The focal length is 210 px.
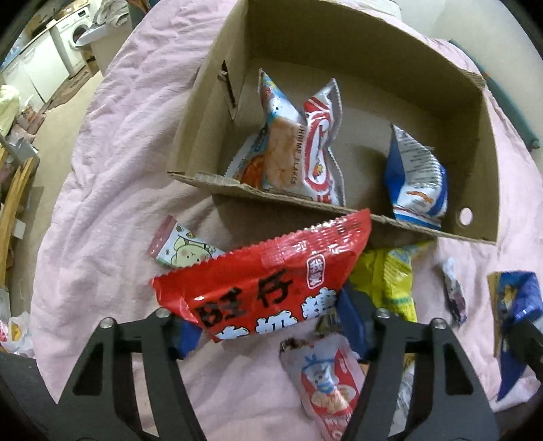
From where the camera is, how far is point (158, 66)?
0.228 metres

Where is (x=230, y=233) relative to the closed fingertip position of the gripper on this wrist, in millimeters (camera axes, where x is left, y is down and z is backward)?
(34, -22, -41)

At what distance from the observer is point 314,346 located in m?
0.125

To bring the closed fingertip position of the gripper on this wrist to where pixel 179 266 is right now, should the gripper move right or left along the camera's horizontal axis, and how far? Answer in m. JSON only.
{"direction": "left", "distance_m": 0.069}

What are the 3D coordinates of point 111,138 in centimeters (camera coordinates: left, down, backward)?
(20.1, -10.0, -19.1)

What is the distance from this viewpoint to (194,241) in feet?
0.491

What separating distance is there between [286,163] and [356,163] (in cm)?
9.8

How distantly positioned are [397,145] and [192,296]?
0.206m

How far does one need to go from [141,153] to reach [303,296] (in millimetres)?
203

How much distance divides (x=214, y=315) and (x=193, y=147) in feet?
0.314

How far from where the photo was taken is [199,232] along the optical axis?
168 mm

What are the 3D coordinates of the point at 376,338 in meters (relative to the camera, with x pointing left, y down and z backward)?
(-0.039, 0.045, -0.062)

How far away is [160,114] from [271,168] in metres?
0.171

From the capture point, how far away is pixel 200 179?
3.98 inches

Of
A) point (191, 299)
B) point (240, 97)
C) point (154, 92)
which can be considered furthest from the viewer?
point (154, 92)

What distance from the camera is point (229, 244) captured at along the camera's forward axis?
16.8 centimetres

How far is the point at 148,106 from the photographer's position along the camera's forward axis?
0.210m

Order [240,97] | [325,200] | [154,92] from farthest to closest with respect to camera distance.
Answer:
[154,92]
[240,97]
[325,200]

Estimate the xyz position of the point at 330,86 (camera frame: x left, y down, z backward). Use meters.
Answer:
(-0.045, -0.102, -0.134)

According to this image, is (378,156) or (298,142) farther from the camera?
(378,156)

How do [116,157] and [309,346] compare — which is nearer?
[309,346]

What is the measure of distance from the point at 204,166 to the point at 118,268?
12.0cm

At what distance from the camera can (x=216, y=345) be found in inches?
5.30

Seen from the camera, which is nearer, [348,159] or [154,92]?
[348,159]

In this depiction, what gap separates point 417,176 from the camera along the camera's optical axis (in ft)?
0.513

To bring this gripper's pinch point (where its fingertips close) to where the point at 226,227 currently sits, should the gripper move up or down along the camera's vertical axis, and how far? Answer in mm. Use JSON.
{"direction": "up", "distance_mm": 27}

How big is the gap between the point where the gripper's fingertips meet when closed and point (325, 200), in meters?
0.075
